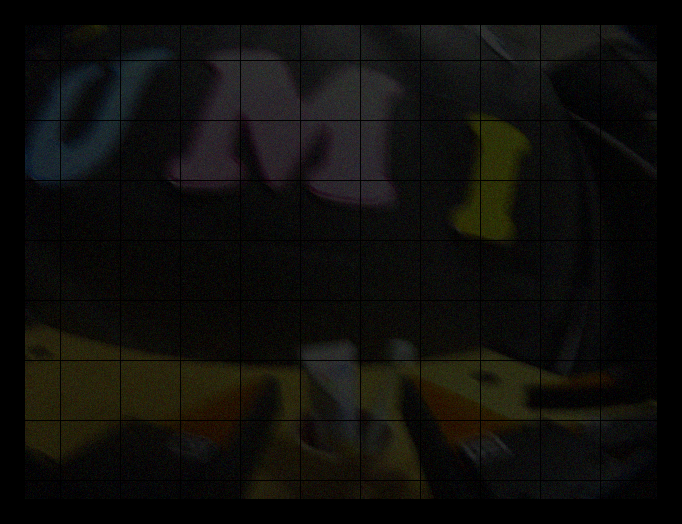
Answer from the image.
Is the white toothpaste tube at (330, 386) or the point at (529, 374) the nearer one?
white toothpaste tube at (330, 386)
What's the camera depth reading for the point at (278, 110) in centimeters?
35.6
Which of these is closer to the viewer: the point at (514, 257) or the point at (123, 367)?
point at (123, 367)
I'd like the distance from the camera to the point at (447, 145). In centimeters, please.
43.7
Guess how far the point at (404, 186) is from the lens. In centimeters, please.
42.7
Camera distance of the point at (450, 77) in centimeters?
42.2
